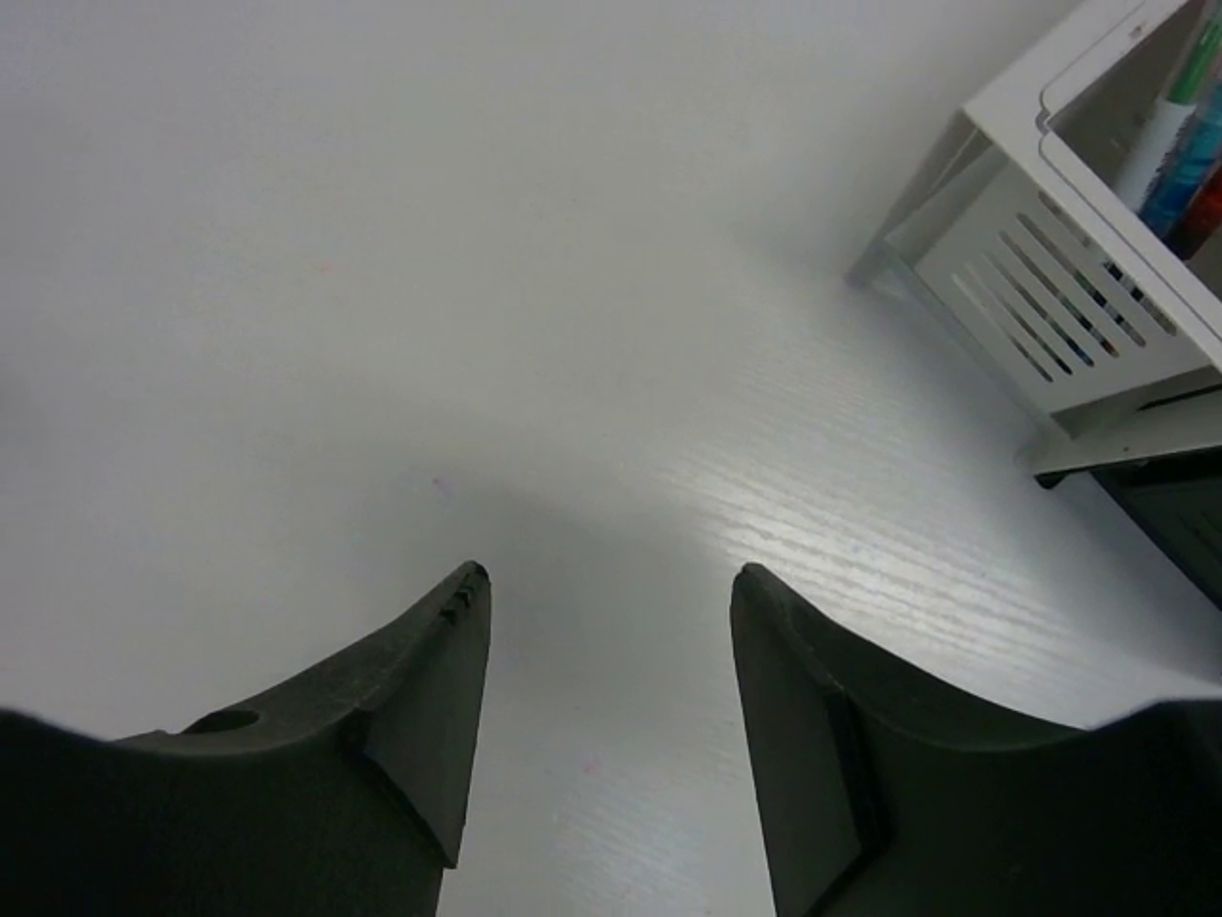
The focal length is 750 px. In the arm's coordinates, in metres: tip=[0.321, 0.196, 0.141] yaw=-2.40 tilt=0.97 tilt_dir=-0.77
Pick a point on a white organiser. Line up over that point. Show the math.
White organiser: at (1012, 234)
Going straight down, the gripper lands at: (647, 570)
Offset right in the image ~ 0.113 m
Offset up in the image ~ 0.098 m
Image right, in the arm's axes = (cos(yaw), sin(yaw)) = (cos(-2.40), sin(-2.40)) = (-0.737, -0.675)
Image up, in the arm's axes = (-sin(yaw), cos(yaw)) = (0.675, -0.737)
Move = offset right * image right + offset up * image up = 0.113 * (-0.737, -0.675) + 0.098 * (0.675, -0.737) = (-0.017, -0.149) m
New position = tip + move = (0.321, 0.196) + (-0.017, -0.149) = (0.304, 0.047) m
Distance to move = sqrt((-0.017)**2 + (-0.149)**2) = 0.150 m
Lined up before the move (within 0.02 m)? 0.150 >= 0.02, so no
